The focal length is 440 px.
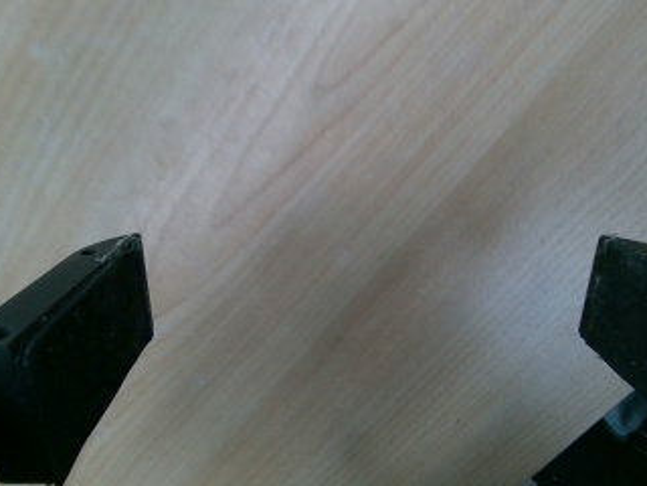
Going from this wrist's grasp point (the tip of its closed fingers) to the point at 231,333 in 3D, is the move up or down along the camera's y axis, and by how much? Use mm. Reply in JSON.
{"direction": "down", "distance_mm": 21}

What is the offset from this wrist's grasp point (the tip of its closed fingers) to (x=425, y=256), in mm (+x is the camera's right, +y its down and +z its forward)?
(21, -4, 15)

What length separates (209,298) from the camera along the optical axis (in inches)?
5.45

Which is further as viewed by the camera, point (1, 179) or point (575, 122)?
point (1, 179)

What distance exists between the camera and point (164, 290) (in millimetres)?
140

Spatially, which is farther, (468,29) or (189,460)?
(189,460)

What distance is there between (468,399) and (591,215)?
0.066 metres

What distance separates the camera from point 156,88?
0.418 feet

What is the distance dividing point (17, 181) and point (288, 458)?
126mm

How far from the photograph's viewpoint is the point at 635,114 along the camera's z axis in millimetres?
116

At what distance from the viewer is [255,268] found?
0.443ft

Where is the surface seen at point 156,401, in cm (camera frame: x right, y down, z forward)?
(-5.7, 5.4, 14.9)

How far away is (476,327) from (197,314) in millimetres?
87

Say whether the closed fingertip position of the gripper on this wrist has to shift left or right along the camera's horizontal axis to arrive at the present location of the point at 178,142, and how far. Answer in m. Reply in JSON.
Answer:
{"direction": "left", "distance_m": 0.051}

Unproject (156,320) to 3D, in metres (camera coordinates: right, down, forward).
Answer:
(-0.054, 0.025, 0.142)

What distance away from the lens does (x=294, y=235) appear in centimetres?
13.2

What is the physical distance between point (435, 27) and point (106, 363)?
0.111 metres

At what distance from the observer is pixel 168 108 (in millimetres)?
128

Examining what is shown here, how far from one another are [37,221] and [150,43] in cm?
6.7

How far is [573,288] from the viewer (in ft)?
0.416

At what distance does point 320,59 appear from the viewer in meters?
0.121

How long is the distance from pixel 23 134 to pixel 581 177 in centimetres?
16.5

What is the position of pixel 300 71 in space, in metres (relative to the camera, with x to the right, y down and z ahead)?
(-0.007, -0.048, 0.122)

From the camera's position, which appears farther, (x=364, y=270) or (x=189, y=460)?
(x=189, y=460)

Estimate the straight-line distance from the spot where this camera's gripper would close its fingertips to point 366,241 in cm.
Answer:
1.8
